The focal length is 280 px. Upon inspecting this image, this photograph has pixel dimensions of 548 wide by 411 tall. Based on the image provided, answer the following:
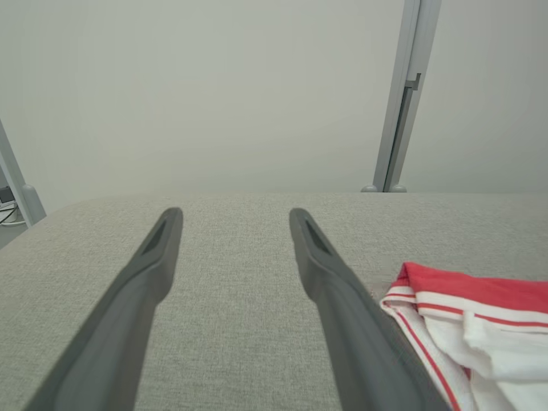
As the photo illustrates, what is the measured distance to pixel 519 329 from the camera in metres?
0.212

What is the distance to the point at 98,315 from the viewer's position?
0.060 m

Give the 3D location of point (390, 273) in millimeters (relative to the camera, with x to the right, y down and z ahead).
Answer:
(108, 62, 273)

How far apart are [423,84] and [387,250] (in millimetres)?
498

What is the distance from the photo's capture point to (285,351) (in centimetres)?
20.5

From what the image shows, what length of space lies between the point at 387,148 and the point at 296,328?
598 mm

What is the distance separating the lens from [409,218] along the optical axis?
36.4 centimetres

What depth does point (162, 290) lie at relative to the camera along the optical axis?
0.256 ft

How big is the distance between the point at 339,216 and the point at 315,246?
0.293 meters

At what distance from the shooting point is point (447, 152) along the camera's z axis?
0.707 metres

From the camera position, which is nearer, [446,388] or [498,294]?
[446,388]

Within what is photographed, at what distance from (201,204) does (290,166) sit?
14.22 inches

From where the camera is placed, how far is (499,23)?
0.566 metres

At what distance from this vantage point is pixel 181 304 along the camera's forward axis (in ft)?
0.781

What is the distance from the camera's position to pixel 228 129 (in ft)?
2.231

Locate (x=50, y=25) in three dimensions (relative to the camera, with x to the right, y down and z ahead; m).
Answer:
(-0.517, -0.420, 0.563)

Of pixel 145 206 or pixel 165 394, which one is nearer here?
pixel 165 394

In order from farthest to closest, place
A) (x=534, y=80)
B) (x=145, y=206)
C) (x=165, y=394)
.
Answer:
1. (x=534, y=80)
2. (x=145, y=206)
3. (x=165, y=394)

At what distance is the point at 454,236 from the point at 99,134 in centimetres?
79.2

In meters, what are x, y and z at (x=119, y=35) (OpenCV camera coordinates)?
(-0.350, -0.388, 0.576)

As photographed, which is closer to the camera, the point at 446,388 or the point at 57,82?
the point at 446,388

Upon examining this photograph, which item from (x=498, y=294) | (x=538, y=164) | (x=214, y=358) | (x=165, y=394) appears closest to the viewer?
(x=165, y=394)

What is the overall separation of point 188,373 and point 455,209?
0.377 meters
